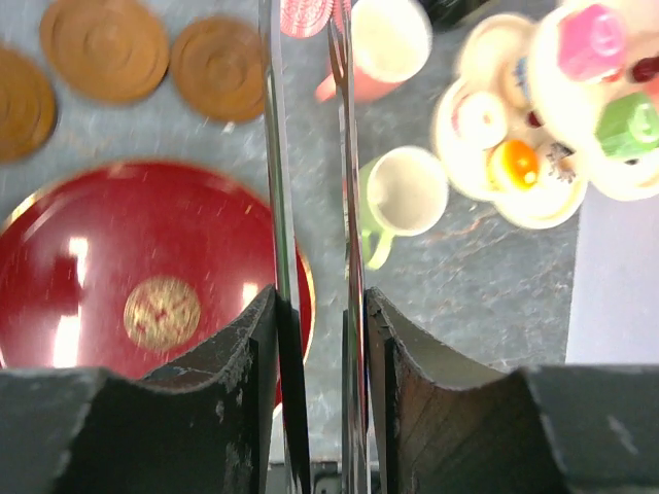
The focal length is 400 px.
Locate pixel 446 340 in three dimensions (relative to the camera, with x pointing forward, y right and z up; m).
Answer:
(0.508, 0.149, -0.116)

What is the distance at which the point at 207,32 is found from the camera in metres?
0.41

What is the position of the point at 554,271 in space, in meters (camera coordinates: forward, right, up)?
(0.562, 0.318, -0.032)

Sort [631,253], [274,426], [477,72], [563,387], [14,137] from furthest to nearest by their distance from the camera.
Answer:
[631,253] > [477,72] > [274,426] > [14,137] > [563,387]

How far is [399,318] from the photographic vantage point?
4.36 inches

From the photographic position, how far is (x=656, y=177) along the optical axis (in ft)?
1.38

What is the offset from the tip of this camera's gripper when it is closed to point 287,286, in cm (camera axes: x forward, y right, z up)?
(-1.9, -1.1, 0.5)

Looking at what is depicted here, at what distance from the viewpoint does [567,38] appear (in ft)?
1.24

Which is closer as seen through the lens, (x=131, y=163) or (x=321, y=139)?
(x=131, y=163)

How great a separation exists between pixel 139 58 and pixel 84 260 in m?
0.20

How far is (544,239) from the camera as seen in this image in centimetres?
55.6

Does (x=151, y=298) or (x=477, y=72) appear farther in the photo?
(x=477, y=72)

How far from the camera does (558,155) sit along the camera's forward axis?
1.717ft

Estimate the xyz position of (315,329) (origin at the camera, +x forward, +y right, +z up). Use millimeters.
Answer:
(456, -14, -92)

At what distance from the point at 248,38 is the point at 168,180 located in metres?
0.17

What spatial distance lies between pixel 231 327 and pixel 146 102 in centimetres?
37.5

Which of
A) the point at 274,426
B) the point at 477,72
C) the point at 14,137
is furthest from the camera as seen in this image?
the point at 477,72

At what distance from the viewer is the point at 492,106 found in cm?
48.7

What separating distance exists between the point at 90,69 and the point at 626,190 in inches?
21.03

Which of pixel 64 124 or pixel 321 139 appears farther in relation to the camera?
pixel 321 139

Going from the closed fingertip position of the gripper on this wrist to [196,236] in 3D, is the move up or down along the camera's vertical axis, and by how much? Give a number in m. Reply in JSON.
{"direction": "up", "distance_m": 0.030}

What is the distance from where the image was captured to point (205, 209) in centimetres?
41.5

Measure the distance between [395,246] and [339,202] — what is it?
88mm

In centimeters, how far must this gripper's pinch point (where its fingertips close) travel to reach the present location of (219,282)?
29.2

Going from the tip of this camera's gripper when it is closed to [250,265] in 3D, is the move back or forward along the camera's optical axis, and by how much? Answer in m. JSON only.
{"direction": "forward", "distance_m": 0.280}

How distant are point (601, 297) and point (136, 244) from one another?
2.052 ft

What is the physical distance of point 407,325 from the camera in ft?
0.35
